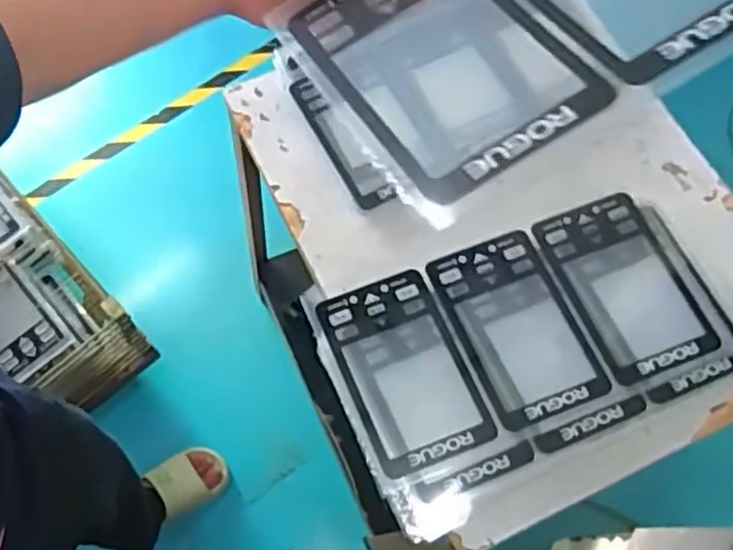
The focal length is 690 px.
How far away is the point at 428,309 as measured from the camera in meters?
0.725

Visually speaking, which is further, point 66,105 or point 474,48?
point 66,105

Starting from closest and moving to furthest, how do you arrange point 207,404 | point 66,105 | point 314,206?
point 314,206, point 207,404, point 66,105

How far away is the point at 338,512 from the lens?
1400 millimetres

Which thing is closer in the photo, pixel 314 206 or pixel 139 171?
pixel 314 206

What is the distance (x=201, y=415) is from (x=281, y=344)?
0.819ft

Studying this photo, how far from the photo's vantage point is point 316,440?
4.724 feet

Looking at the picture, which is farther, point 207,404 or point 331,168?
point 207,404

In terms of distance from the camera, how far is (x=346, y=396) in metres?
0.699

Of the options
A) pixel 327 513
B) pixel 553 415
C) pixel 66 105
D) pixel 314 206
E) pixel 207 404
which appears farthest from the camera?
pixel 66 105

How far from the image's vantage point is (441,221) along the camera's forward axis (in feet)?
2.621

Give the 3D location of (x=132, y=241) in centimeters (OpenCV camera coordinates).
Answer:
(-59.8, -7.9, 167.7)

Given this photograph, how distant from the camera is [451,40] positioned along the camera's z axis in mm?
901

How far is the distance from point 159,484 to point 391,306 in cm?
75.1

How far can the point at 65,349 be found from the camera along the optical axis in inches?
42.56

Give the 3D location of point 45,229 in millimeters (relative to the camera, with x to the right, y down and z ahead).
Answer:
(-610, -82, 1237)

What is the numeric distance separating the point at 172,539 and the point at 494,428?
37.04 inches

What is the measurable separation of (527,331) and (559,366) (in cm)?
4.6

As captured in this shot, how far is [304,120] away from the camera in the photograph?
0.857 m

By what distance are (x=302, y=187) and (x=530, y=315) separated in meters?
0.305

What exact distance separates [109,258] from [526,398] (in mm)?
1255

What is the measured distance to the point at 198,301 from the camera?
5.478 feet

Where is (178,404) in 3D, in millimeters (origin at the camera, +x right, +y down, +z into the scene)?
(-448, 308, 1555)
